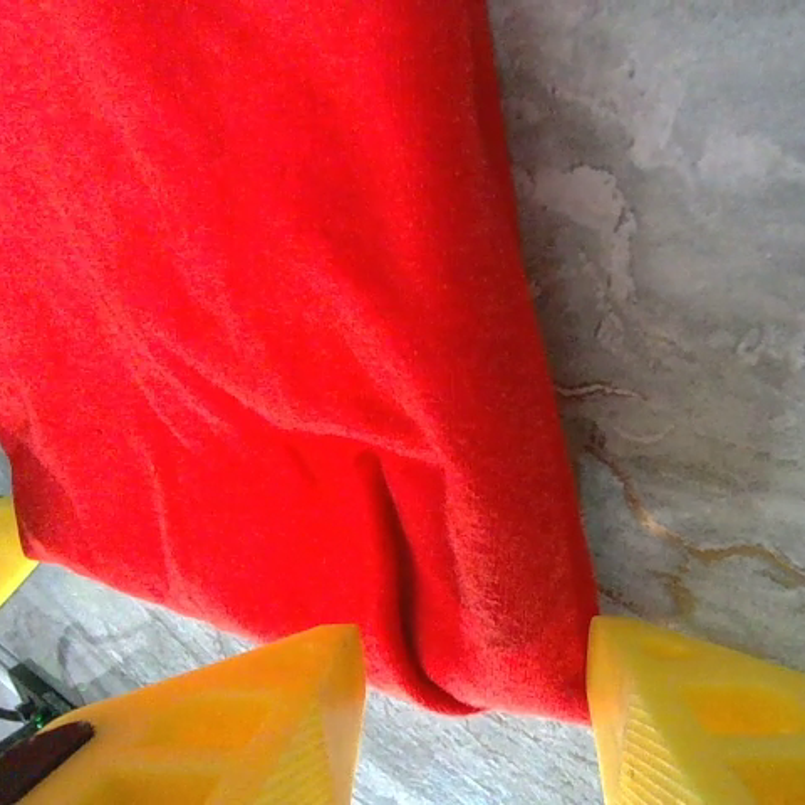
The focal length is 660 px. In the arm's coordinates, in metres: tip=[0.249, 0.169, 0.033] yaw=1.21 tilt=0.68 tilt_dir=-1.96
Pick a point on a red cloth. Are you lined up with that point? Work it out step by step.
Red cloth: pixel (233, 319)
Spot straight below the gripper: (511, 616)
Gap right in the picture ≈ -0.062 m
Gap up in the picture ≈ 0.037 m
Picture right, in the arm's axes = (cos(yaw), sin(yaw)) = (cos(1.21), sin(1.21)) = (0.353, 0.936)
Picture up, in the arm's axes = (-sin(yaw), cos(yaw)) = (-0.936, 0.353)
Move = gap right · picture right + gap up · picture up = -0.062 · (0.353, 0.936) + 0.037 · (-0.936, 0.353) = (-0.057, -0.045) m
Target = tip + move = (0.249, 0.169) + (-0.057, -0.045) = (0.192, 0.124) m
Length of the move = √((-0.057)² + (-0.045)²) = 0.073 m
Lined up (within 0.02 m)? 0.073 ≥ 0.02, so no
